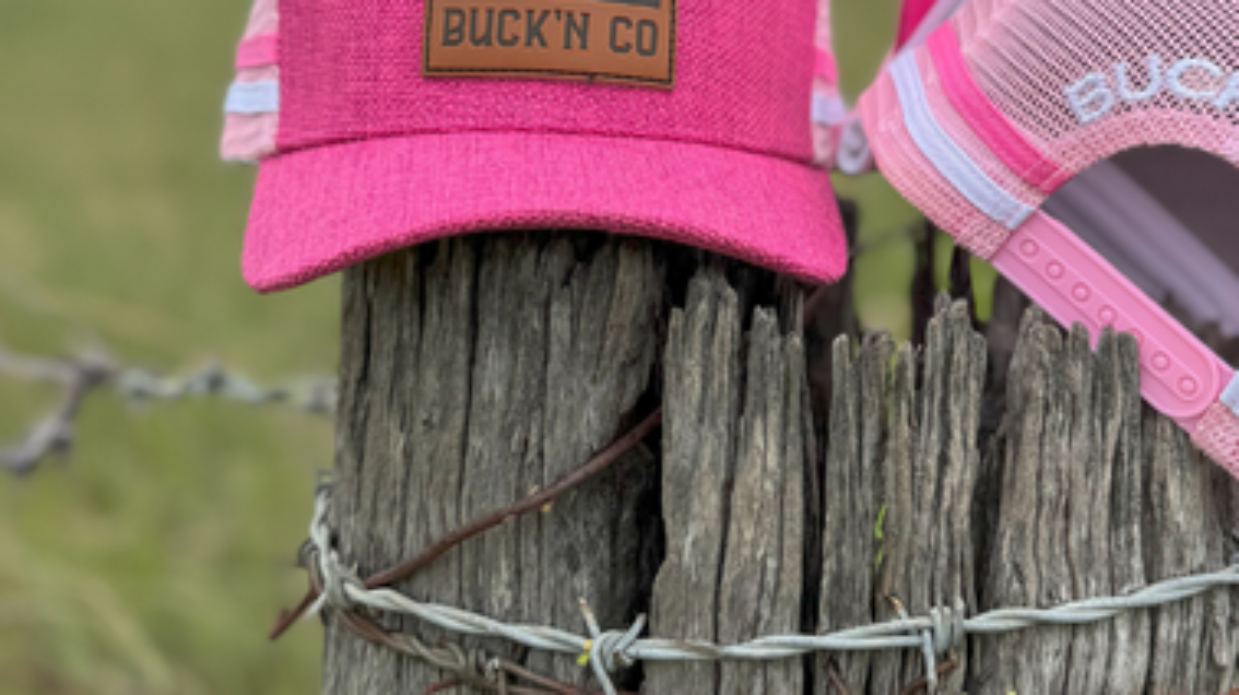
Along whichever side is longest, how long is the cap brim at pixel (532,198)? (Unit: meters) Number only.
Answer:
0.175
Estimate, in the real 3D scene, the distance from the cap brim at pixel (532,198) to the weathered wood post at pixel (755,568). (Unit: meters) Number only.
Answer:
0.127
